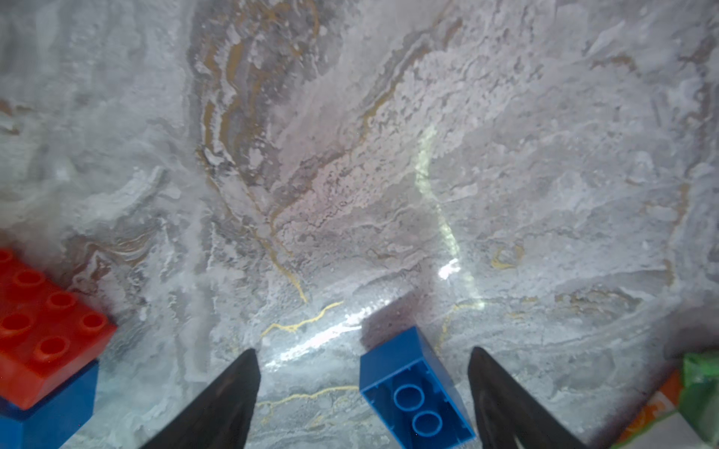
### The spot at x=375, y=349 to the blue brick located at x=412, y=388, how far? In m, please.
I get 0.023 m.

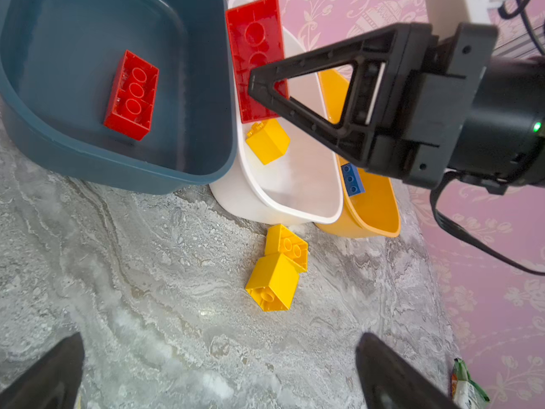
### The long red brick located at x=254, y=40 to the spot at x=271, y=228, how far? In m, please.
I get 0.191 m.

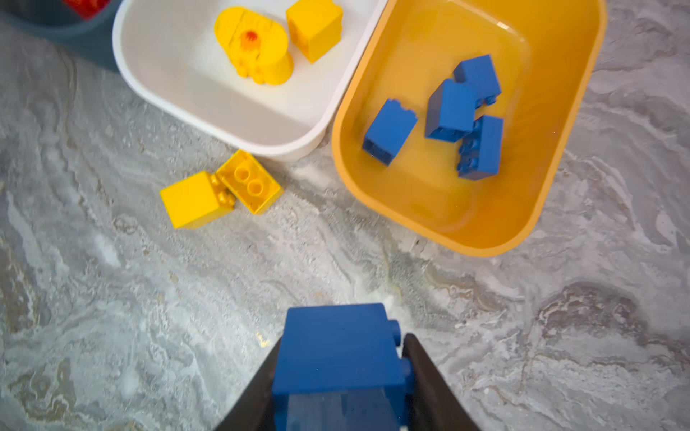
### The spot at x=301, y=160 to the spot at x=444, y=105, how far? In m, please.
I get 0.137 m.

